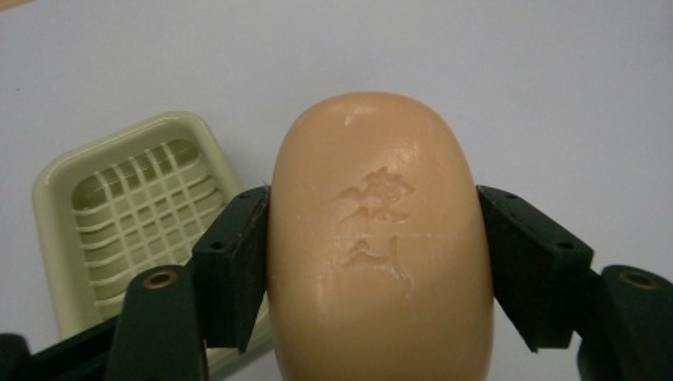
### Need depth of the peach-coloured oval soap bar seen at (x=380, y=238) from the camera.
7.5 centimetres

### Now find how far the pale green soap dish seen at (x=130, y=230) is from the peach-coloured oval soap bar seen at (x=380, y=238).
14.0 centimetres

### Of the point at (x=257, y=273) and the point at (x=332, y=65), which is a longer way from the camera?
the point at (x=332, y=65)

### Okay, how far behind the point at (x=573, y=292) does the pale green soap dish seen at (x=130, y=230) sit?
9.7 centimetres

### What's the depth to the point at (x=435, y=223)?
7.8 centimetres

